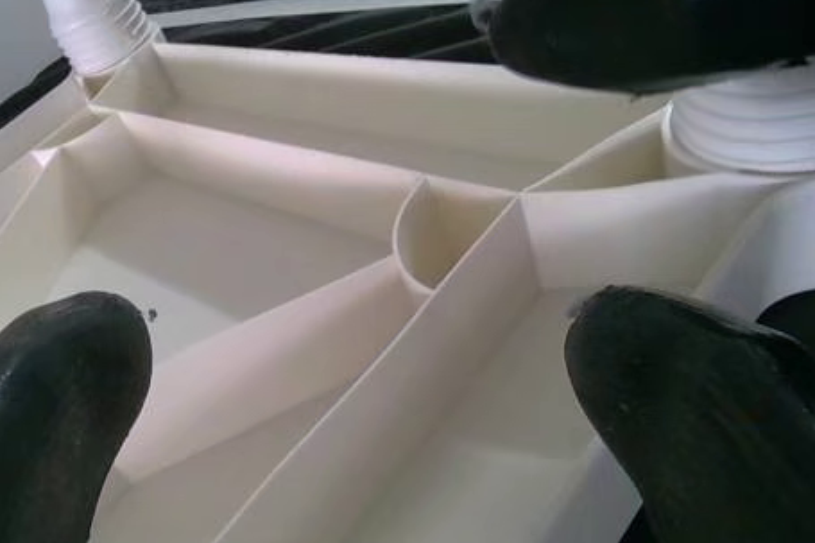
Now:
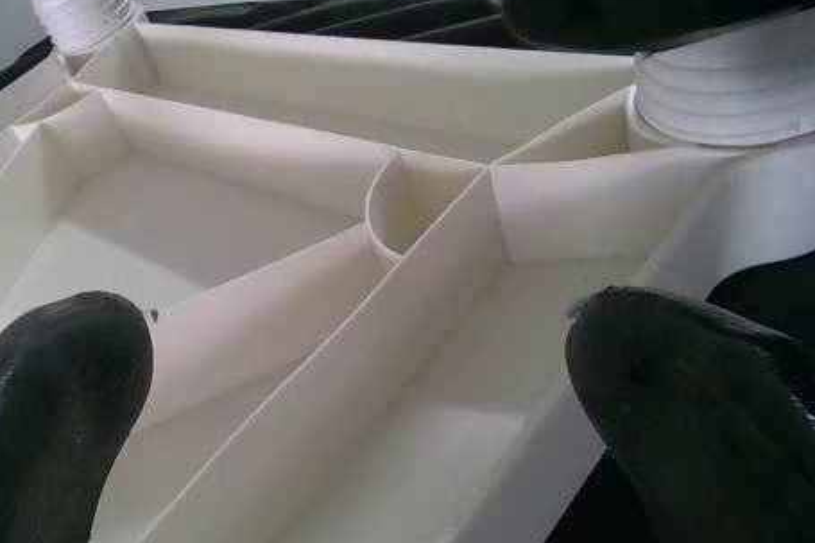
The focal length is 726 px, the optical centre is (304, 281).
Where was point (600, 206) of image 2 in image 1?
[637, 235]
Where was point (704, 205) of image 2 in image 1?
[748, 235]
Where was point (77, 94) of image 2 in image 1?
[97, 117]
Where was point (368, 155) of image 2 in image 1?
[393, 181]
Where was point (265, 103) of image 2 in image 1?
[286, 122]
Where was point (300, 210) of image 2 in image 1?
[324, 235]
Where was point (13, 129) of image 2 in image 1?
[33, 155]
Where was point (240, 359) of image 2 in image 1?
[269, 396]
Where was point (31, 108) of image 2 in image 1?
[50, 132]
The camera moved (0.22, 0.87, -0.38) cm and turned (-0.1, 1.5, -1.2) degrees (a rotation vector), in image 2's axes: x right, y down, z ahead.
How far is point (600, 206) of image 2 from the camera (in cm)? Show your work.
Match in image 1: (637, 235)
Lens distortion: small
With the camera's turn undone = (637, 235) rotated by (0.1, -1.5, 1.2) degrees = (615, 241)
Parallax in y = 241 - 206 = 35 px
Pixels from centre = 241 - 281 = -40 px
Depth = (focal length * move down - pixels from centre * move ahead) / parallax = (726 * 0.87 - (-40) * (-0.38)) / 35 = (631.62 - 15.2) / 35 = 616.42 / 35 = 17.6 cm
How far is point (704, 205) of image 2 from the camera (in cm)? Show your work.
Match in image 1: (748, 235)
Lens distortion: small
With the camera's turn undone = (748, 235) rotated by (0.1, -1.5, 1.2) degrees = (723, 243)
Parallax in y = 243 - 205 = 38 px
Pixels from centre = 243 - 281 = -38 px
Depth = (focal length * move down - pixels from centre * move ahead) / parallax = (726 * 0.87 - (-38) * (-0.38)) / 38 = (631.62 - 14.44) / 38 = 617.18 / 38 = 16.2 cm
